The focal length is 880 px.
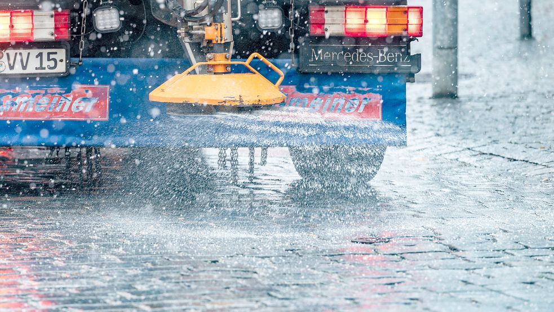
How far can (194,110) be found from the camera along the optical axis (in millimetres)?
5977

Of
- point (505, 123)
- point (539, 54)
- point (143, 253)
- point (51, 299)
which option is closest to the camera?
point (51, 299)

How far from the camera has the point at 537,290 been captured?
3.90 m

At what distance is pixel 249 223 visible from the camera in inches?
216

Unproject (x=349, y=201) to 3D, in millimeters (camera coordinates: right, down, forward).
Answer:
(516, 326, 6281)

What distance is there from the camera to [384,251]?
4.67 m

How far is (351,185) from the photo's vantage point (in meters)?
6.94

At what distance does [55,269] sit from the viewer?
4.34 metres

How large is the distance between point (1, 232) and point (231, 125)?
1758mm

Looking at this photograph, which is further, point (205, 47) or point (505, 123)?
point (505, 123)

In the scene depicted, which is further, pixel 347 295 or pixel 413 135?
pixel 413 135

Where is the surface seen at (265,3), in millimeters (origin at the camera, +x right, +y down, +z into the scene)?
(-84, -1134, 6551)

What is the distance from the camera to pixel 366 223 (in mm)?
5453

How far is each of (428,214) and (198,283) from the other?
2212mm

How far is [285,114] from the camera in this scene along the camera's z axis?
628 cm

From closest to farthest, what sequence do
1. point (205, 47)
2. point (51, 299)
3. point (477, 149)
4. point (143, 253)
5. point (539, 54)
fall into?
1. point (51, 299)
2. point (143, 253)
3. point (205, 47)
4. point (477, 149)
5. point (539, 54)

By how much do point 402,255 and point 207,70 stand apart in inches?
87.4

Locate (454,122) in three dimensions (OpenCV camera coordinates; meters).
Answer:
(2.33, -0.44, 11.53)

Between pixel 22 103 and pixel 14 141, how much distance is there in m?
0.28

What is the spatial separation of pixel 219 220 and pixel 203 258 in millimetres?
1077

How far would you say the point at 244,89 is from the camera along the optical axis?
19.5 ft

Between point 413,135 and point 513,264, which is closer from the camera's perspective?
point 513,264

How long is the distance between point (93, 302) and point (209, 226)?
5.54 feet
